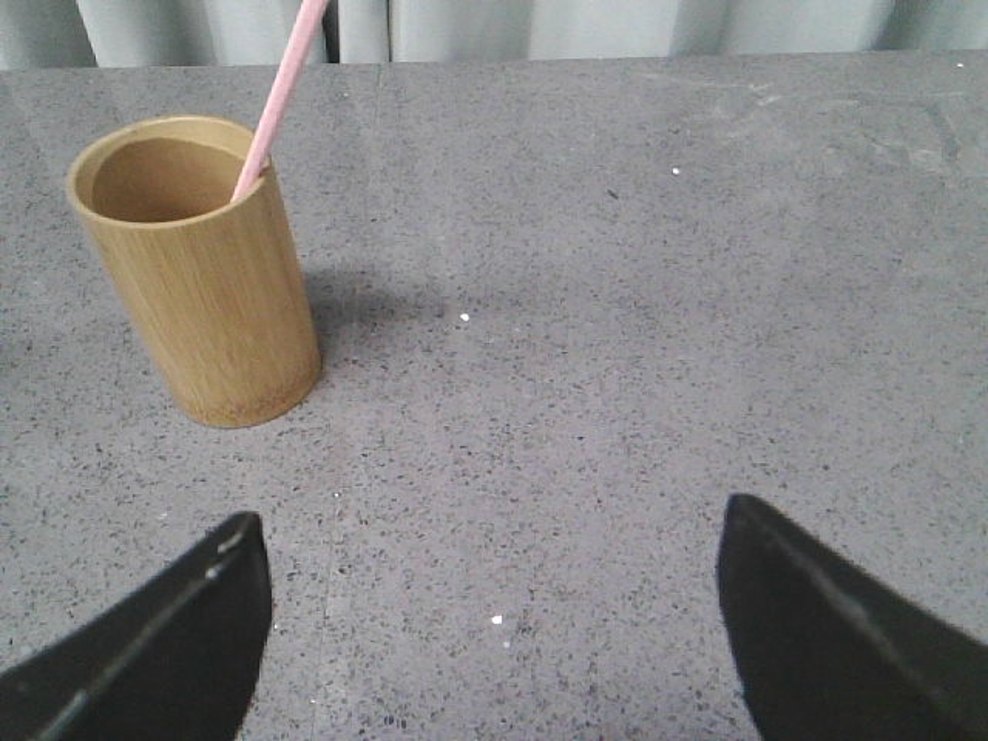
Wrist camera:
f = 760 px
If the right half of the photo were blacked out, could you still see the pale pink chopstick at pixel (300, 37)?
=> Yes.
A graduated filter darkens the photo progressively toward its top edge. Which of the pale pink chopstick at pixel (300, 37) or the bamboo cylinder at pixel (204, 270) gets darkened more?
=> The pale pink chopstick.
